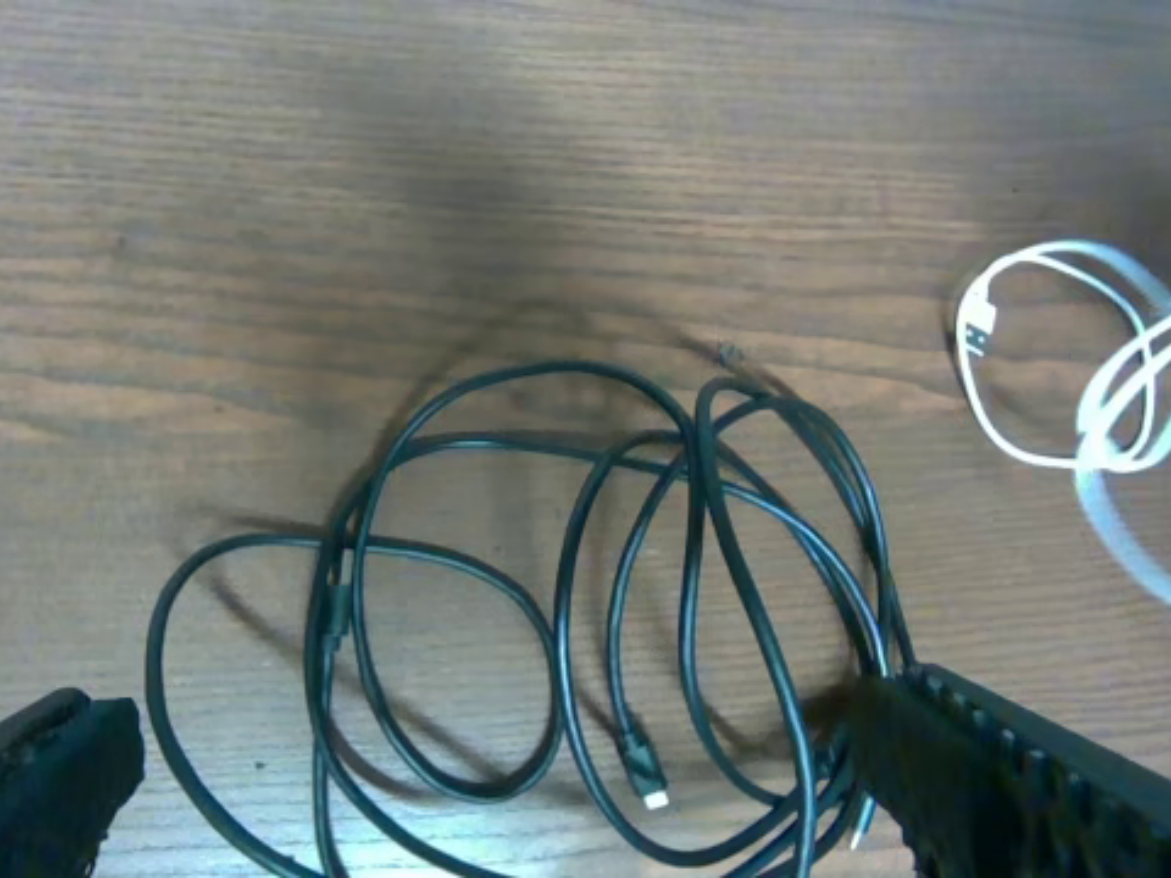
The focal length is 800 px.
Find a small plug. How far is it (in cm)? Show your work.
Location: (645, 776)
Opposite edges: (630, 732), (656, 809)
Span in the image = √((656 - 630)² + (809 - 732)²) = 81 px
Physical span ≈ 2.8 cm
Depth = focal length × physical span / span in the image = 800 × 2.8 / 81 = 27.7 cm
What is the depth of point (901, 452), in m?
0.33
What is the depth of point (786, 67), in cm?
36.5
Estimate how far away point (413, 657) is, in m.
0.28
